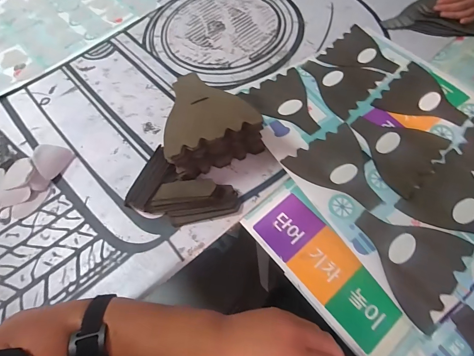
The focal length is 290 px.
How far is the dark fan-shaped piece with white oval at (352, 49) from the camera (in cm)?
61.8
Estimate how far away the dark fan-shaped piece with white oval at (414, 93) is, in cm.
55.9
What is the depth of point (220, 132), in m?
0.443
